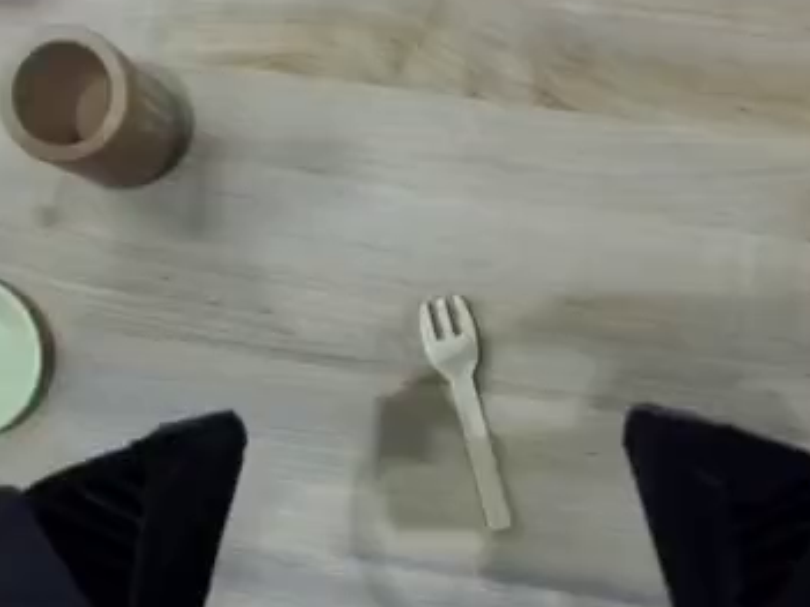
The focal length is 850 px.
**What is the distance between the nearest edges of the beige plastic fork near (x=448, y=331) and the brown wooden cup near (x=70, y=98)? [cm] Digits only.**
13

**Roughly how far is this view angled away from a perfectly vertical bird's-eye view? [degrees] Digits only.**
7

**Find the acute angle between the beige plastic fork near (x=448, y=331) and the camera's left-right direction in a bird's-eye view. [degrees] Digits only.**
70

